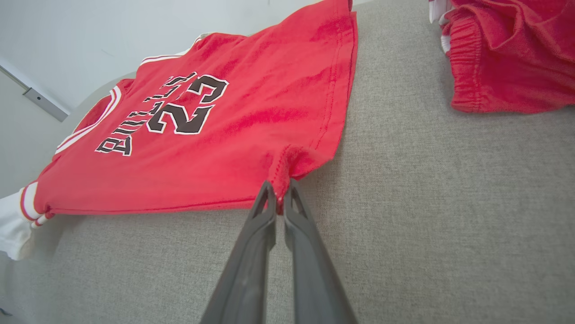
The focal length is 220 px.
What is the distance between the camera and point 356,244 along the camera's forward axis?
0.410ft

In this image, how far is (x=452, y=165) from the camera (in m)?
0.130

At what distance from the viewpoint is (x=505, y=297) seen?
0.092 meters

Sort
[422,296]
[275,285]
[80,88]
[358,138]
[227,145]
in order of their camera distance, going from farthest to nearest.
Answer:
[80,88] > [227,145] > [358,138] > [275,285] > [422,296]

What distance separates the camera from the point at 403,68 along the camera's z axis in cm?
18.4

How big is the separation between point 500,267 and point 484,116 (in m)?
0.093

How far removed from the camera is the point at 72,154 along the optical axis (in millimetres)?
260

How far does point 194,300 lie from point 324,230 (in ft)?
0.314

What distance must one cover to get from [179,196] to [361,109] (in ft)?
0.502

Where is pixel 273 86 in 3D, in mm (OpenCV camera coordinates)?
(-12, -70, 210)

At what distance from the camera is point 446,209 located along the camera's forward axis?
4.67 inches

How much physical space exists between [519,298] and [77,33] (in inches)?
40.17

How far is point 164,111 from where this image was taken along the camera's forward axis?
250 millimetres

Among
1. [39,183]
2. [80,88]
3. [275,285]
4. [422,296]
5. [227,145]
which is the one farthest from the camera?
[80,88]

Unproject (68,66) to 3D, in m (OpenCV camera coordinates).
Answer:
(-0.783, -0.338, 0.756)

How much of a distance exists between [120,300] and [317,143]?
19.1 centimetres

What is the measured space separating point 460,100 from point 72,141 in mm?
429

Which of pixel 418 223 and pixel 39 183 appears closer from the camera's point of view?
pixel 418 223

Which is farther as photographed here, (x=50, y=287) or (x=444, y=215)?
(x=50, y=287)

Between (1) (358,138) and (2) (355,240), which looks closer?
(2) (355,240)

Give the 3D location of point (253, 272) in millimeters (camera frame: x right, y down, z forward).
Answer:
(-9, 31, 62)

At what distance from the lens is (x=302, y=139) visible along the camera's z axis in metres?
0.159

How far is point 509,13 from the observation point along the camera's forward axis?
0.368 feet
